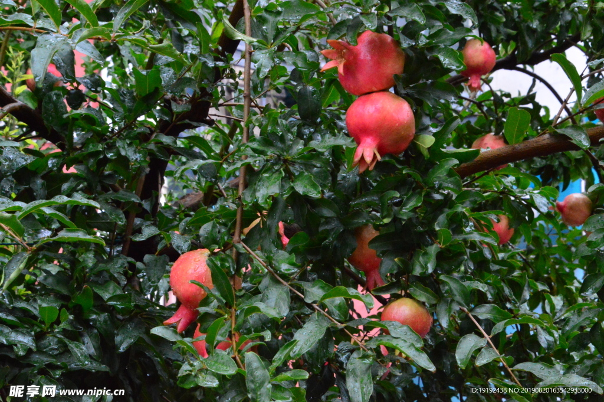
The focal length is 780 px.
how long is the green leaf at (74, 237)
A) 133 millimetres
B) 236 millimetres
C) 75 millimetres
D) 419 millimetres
C
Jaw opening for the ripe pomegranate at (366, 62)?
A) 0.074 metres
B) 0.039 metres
A
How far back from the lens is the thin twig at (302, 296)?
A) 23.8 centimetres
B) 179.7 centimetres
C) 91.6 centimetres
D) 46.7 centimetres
C
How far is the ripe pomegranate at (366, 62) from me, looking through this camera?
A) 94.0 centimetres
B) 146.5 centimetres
A
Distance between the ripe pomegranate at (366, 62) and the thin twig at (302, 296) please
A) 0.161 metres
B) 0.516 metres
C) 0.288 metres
C
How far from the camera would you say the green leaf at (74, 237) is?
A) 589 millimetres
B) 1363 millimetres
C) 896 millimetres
C
